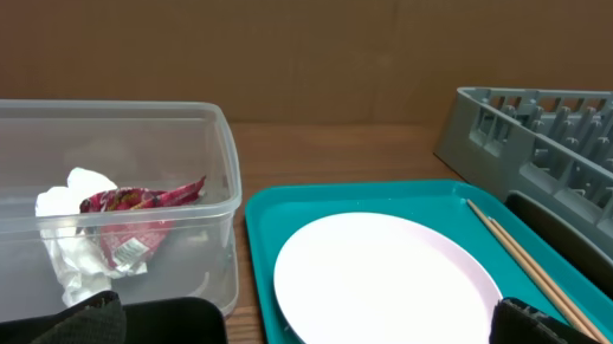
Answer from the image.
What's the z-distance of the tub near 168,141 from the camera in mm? 383 mm.
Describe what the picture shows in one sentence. A clear plastic container holding crumpled white material and a red wrapper sits on the left of a brown wooden surface, beside a teal tray with a white plate and a pair of wooden sticks, with part of a grey slotted rack on the right.
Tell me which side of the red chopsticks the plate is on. Left, but the chopsticks are light brown, not red.
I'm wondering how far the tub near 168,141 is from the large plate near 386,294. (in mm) 251 mm.
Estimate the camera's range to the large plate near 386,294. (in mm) 319 mm.
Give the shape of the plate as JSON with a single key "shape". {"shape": "round"}
